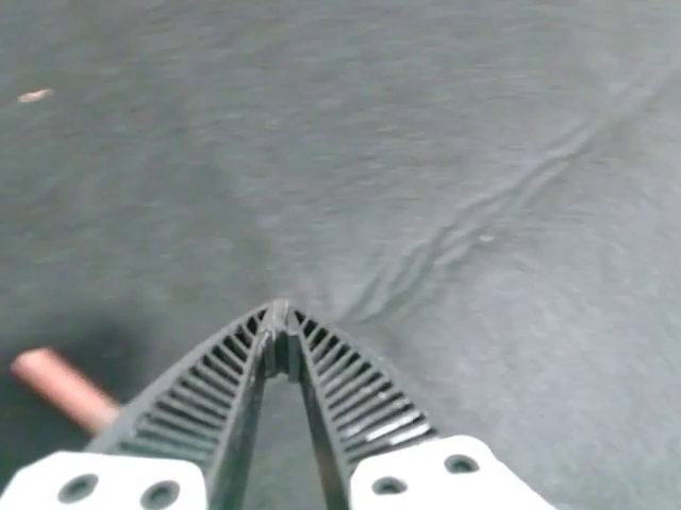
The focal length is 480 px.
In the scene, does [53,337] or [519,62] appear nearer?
[53,337]

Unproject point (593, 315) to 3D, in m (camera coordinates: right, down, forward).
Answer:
(0.110, 0.028, 0.202)

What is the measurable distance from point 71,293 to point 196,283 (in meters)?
0.040

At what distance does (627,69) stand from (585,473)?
19.1cm

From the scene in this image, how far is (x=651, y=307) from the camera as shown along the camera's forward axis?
0.684ft

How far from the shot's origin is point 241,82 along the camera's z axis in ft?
0.647

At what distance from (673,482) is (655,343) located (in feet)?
0.178

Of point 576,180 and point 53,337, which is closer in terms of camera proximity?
point 53,337

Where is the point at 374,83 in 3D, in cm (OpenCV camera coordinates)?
(2.0, -7.2, 21.0)

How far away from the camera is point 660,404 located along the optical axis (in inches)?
7.75

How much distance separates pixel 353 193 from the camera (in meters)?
0.194

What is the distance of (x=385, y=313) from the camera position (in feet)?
0.601

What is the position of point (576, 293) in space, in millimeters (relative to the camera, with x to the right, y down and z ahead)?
(103, 19, 203)

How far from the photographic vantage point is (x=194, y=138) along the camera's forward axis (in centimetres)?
18.6

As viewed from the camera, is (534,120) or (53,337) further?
(534,120)

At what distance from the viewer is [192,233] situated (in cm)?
17.6

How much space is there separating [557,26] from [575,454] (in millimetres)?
198

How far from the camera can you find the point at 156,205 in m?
0.176

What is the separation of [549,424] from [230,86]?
0.181 meters

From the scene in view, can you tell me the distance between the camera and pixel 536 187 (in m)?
0.213

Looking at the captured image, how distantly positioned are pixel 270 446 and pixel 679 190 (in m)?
0.216
